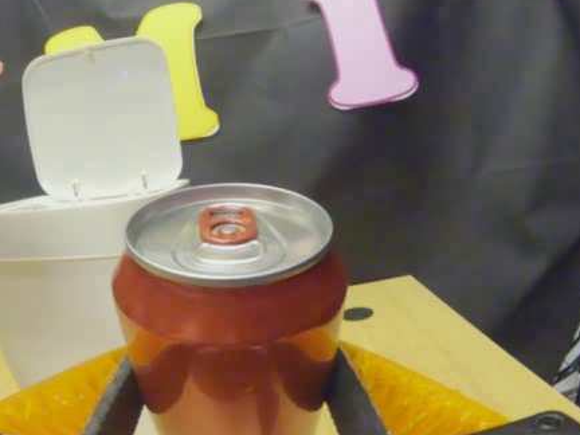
Comparing how far the point at <505, 63> and the point at <151, 97> are from the camera, the nearer is the point at <151, 97>.
In this image, the depth of the point at <568, 297> is roughly 744 mm.
The distance from the camera to the point at <428, 414> comes out to 98 mm.
Between the point at <411, 130> and the point at <345, 414>, the greater distance from the camera belongs to the point at <411, 130>.
From where the picture was taken, the point at <240, 408> is about 106 mm away.
As the crow flies, the point at <151, 97> to the point at <505, 63> is 637 mm.
